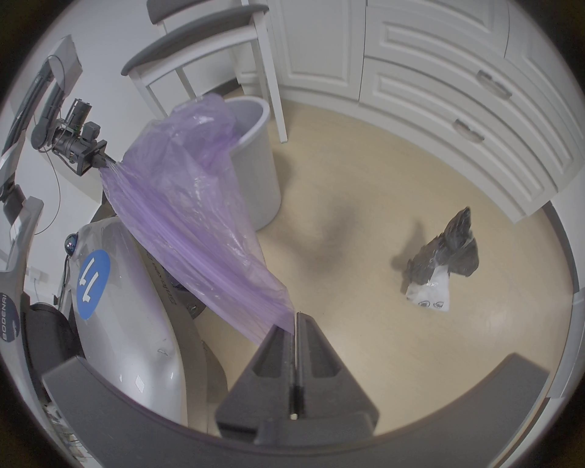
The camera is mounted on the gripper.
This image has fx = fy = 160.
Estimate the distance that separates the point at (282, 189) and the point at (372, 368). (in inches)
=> 18.9
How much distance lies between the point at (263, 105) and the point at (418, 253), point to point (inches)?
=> 14.9
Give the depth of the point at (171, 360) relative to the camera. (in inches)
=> 3.9
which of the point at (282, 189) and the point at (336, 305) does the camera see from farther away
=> point at (282, 189)
